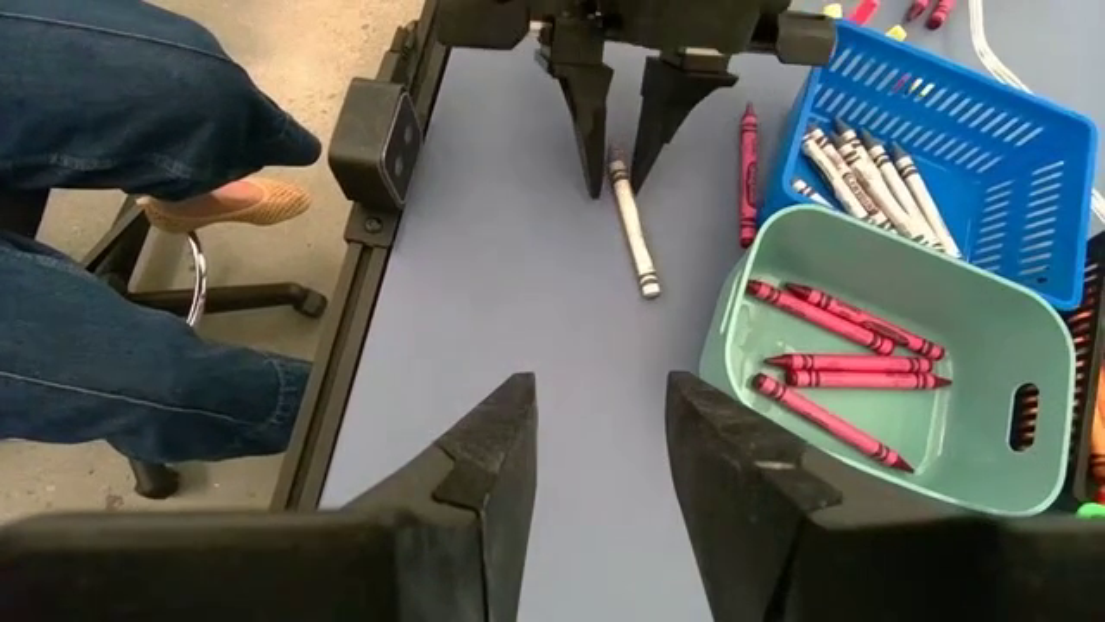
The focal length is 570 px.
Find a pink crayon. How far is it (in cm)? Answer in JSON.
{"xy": [769, 387], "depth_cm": 28.2}
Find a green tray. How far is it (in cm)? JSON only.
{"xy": [969, 310], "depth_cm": 27.7}
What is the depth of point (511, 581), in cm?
8.0
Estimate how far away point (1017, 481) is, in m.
0.246
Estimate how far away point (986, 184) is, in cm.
33.2
